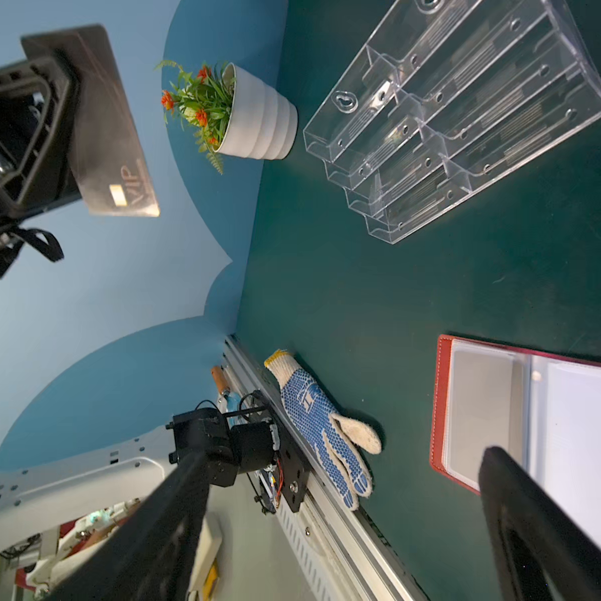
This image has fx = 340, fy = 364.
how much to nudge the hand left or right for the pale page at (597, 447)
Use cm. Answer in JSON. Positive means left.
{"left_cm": -14.7}
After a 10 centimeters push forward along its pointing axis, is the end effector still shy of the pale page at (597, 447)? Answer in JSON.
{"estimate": false}
